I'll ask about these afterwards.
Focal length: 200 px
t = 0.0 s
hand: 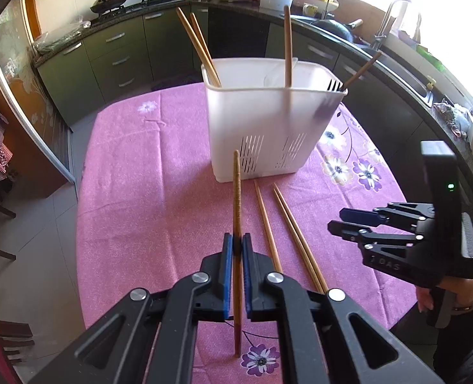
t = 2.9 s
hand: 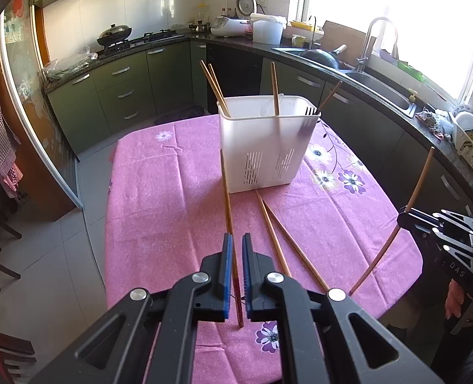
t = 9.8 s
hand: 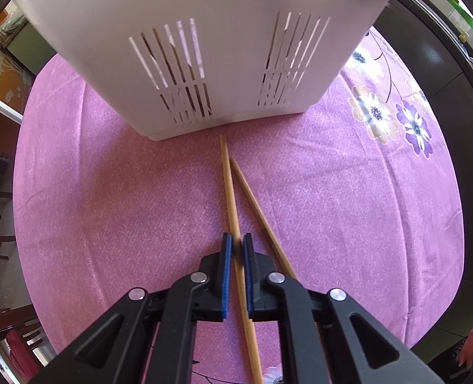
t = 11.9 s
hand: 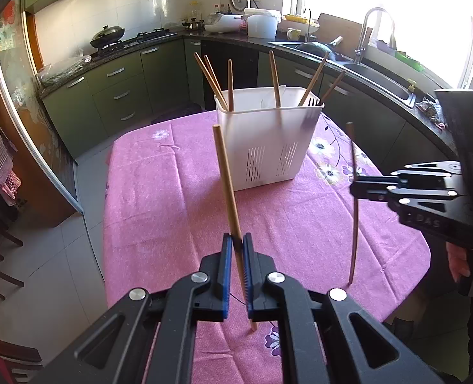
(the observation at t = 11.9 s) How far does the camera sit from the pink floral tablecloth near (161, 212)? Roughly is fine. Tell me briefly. About 0.31 metres.
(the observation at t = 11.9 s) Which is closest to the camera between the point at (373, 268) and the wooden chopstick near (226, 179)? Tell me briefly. The wooden chopstick near (226, 179) is nearer the lens.
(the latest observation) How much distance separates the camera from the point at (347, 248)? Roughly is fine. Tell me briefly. It's 0.27 metres away.
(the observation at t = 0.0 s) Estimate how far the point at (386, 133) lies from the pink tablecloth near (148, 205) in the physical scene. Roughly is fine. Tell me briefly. My estimate is 0.81 metres.
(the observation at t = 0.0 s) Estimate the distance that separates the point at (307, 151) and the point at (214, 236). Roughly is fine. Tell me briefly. Approximately 0.17 metres.
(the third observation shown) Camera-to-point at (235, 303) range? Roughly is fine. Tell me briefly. Estimated at 0.12 metres.
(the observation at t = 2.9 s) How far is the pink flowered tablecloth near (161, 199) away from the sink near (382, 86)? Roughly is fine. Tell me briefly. I get 1.23 metres.
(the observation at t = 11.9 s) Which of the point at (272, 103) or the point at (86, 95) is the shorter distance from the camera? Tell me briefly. It looks like the point at (272, 103) is nearer.
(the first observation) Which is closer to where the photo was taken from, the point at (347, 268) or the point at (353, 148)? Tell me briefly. I'd say the point at (347, 268).
